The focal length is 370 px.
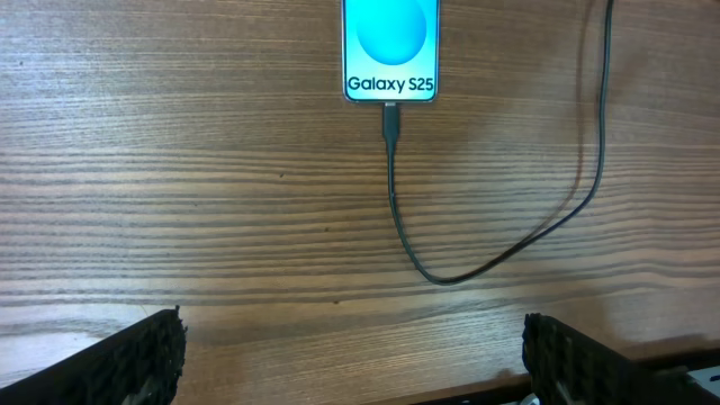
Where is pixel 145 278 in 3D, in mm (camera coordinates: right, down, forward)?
(-153, 53, 258)

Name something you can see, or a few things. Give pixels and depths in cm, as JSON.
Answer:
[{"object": "phone", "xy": [389, 45], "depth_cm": 25.5}, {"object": "charger", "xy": [392, 122], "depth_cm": 27.0}]

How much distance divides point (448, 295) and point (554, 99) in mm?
187

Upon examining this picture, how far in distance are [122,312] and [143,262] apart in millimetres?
40

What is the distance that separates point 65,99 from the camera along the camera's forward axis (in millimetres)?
226

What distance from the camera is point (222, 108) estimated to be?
24.7cm

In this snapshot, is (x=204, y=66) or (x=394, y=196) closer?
(x=204, y=66)

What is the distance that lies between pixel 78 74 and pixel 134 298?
0.15 metres

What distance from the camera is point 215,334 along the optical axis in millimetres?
277

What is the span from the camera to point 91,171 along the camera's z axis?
237mm

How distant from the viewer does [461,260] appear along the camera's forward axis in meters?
0.31

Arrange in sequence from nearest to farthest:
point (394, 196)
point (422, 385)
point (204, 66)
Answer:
1. point (204, 66)
2. point (394, 196)
3. point (422, 385)

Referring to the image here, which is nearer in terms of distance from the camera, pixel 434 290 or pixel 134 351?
pixel 134 351

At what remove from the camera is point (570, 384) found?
0.08m

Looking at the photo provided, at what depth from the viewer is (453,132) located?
0.944 feet

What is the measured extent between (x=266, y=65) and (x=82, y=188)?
146 mm

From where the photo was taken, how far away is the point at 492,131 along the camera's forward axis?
0.29m

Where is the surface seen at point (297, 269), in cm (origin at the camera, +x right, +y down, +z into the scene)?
(-4.9, 5.0, 28.1)
